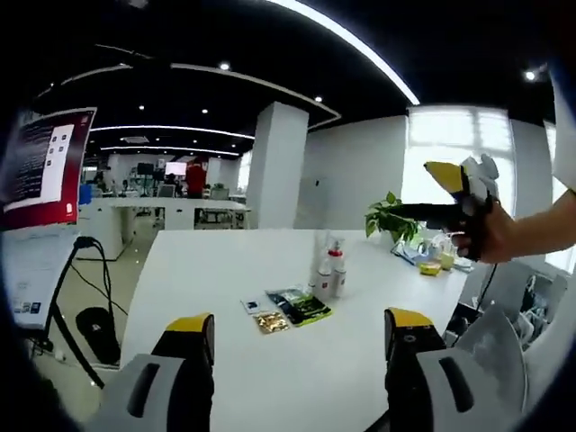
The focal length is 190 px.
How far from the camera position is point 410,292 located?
0.567 metres

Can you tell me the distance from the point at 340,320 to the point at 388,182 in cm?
266.5

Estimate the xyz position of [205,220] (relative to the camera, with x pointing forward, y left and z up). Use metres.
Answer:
(4.005, 2.081, 0.169)

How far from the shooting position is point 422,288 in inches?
23.71

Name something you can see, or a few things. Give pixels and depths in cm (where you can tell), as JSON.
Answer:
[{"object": "red cap", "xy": [335, 254], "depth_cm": 52.3}, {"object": "stand", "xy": [45, 171]}, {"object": "potted green plant", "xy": [391, 219]}, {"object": "white pillar", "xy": [274, 166], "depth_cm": 291.8}, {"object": "white table", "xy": [225, 270], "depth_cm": 59.7}]

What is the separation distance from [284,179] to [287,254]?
238.5 cm

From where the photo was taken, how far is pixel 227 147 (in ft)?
18.563

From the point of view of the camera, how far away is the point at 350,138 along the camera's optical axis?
3.102m

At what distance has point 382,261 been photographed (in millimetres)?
909

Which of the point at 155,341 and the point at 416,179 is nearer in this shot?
the point at 155,341

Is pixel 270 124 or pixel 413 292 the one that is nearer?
pixel 413 292

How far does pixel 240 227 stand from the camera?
3.821m

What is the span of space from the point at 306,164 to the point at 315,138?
623mm

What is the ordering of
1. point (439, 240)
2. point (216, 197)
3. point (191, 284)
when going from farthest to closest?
point (216, 197), point (439, 240), point (191, 284)

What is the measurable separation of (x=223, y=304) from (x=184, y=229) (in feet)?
6.746

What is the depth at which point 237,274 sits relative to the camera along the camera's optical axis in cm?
58.3

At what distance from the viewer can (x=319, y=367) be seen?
0.263 metres

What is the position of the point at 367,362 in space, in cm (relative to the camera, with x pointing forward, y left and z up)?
(27.3, -13.3, -25.2)
